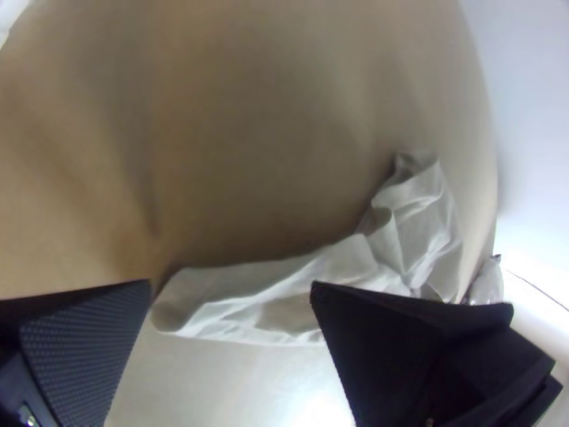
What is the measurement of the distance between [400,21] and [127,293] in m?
0.247

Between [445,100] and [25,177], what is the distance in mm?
332

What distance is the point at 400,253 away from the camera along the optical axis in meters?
0.177

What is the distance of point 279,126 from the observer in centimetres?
13.3

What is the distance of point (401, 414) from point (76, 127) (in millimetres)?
148

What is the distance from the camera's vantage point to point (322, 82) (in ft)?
0.458

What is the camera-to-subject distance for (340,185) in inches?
6.78

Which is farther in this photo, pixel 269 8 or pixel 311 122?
pixel 311 122

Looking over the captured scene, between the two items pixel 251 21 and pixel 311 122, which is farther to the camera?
pixel 311 122

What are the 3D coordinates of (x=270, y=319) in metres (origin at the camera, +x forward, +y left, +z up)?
(0.148, 0.006, -0.061)

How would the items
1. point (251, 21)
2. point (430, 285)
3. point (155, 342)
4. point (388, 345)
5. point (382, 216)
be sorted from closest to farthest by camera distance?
point (388, 345) → point (251, 21) → point (155, 342) → point (382, 216) → point (430, 285)

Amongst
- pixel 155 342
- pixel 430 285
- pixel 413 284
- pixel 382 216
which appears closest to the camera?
pixel 155 342

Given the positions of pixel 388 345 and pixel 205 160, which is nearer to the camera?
pixel 388 345

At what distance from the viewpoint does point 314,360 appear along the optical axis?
240 millimetres

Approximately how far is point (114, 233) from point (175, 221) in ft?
0.096

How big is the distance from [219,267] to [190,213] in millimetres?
36

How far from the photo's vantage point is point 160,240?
11.7cm

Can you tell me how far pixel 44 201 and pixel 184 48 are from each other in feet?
0.291

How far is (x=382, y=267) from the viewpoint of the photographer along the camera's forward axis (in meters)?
0.169

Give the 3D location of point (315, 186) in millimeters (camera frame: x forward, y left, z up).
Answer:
(160, -19, 16)

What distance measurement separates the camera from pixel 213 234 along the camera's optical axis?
0.436 feet

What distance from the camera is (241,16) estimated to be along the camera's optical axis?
0.337 ft

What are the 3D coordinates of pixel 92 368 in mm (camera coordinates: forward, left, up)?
(53, 52, -45)
